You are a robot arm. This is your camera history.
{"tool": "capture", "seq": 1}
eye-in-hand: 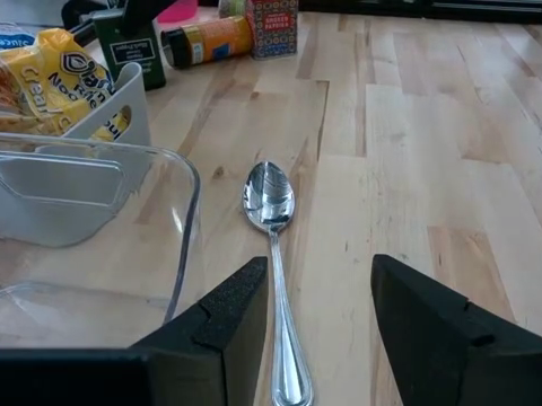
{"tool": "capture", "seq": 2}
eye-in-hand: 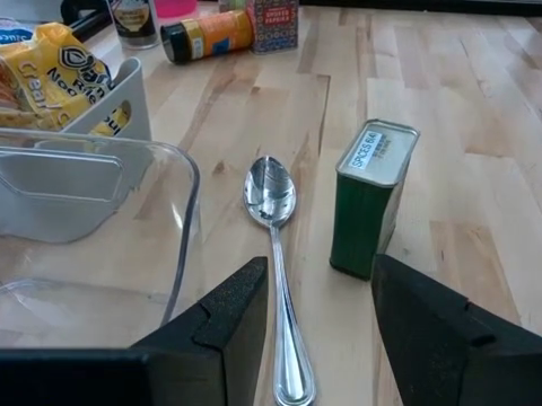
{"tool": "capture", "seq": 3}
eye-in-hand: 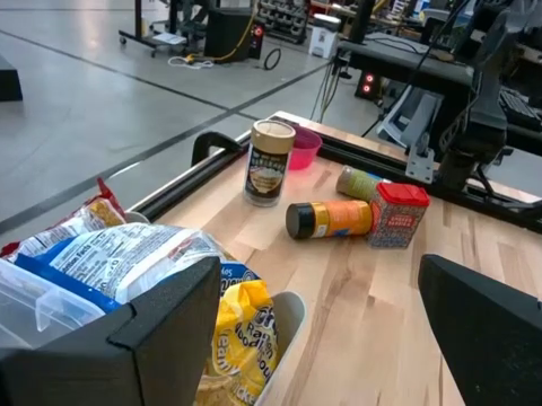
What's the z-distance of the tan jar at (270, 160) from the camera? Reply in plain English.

I'd say 491 mm.

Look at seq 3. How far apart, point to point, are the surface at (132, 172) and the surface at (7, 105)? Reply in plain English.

About 1121 mm, straight-line.

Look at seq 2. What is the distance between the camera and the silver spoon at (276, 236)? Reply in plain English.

Estimated at 256 mm.

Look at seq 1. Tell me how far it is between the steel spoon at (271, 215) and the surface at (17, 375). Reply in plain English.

Approximately 230 mm.

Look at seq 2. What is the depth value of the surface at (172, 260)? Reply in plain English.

Roughly 248 mm from the viewpoint.

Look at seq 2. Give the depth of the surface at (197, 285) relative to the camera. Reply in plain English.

Close to 233 mm.

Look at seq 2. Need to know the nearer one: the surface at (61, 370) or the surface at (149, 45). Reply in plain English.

The surface at (61, 370) is nearer.

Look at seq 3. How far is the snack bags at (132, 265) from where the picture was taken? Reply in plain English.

246 mm or so.

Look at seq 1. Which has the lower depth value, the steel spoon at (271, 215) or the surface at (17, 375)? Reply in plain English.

The surface at (17, 375), I think.

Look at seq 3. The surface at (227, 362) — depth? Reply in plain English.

223 mm, roughly.

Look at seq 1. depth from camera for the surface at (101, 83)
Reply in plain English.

The camera is 270 mm from the surface at (101, 83).

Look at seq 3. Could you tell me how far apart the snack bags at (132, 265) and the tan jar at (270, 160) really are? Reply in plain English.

Estimated: 279 mm.

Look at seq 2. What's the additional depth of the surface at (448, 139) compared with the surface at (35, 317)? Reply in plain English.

Approximately 122 mm.

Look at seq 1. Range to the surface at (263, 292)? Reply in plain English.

Its depth is about 90 mm.

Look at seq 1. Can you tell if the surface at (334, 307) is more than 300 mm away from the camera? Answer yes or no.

no

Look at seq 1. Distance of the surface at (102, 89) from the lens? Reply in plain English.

About 270 mm.

